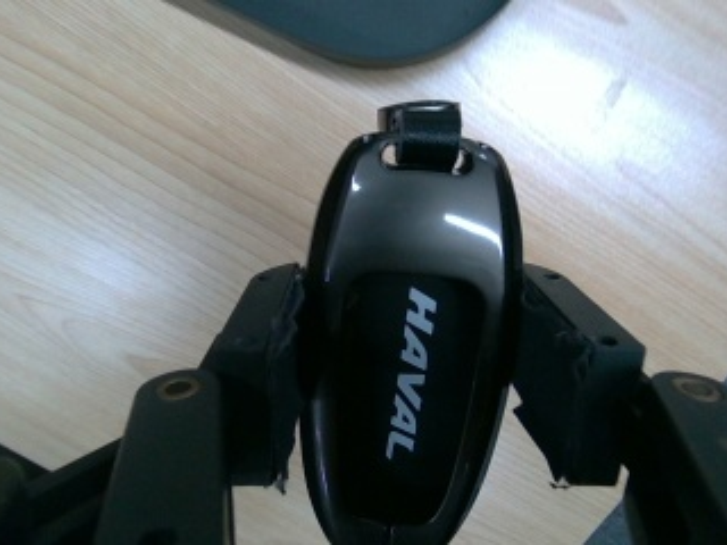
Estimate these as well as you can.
I need to know: is point (255,200) over 0.1 m from the camera? Write 1 for yes and 0 for no.

1

Depth-wise, which is further back, point (271,516) or point (425,282)?

point (271,516)

Answer this for the image: point (105,269) closer to the camera than the glossy black HAVAL key fob at (407,341)? Write 1 for yes and 0 for no.

0

How far off is point (237,103) from whoever took this picture? (Unit: metres) Roughly is fine.

0.25 m

How far off is the glossy black HAVAL key fob at (407,341) from point (425,282)? (Unit: metres) Roughly is fine.

0.01 m

Check: point (316,387) nearer than 0.14 m to camera? Write 1 for yes and 0 for no.

1

What's the depth of point (594,241) in this frame? (Unit: metres) Roughly is fine.

0.25 m

